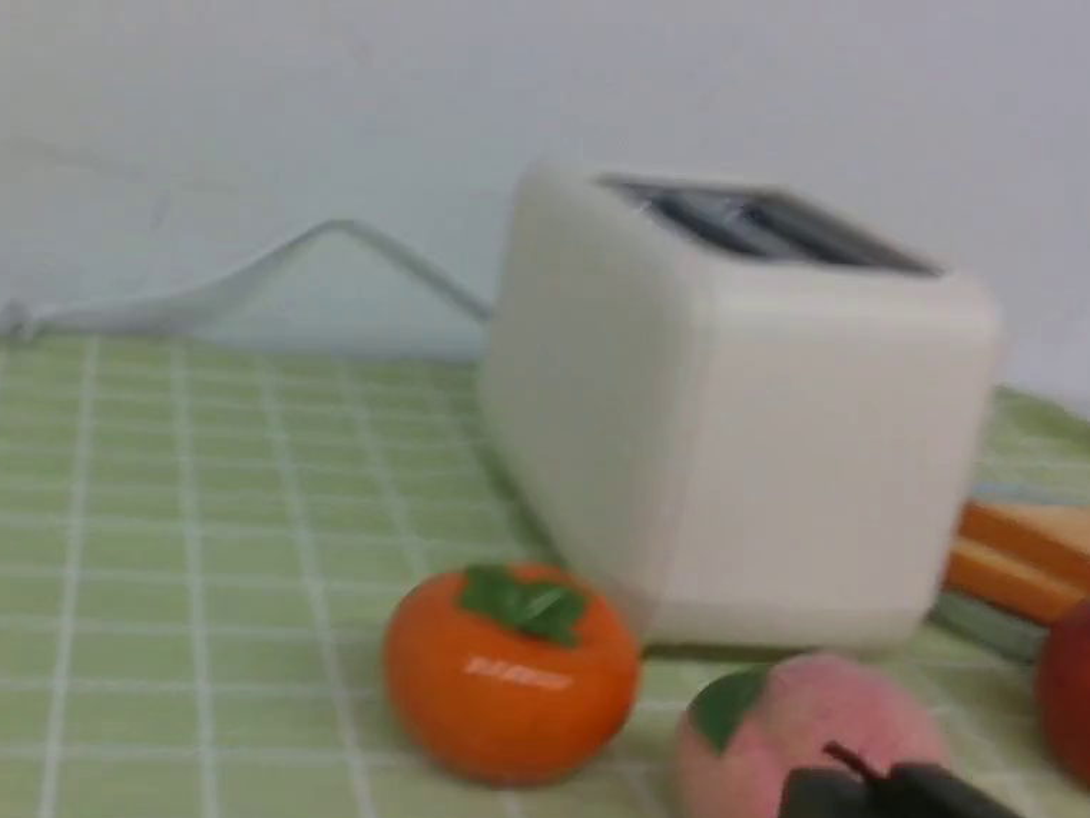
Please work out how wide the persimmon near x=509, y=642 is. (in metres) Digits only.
0.079

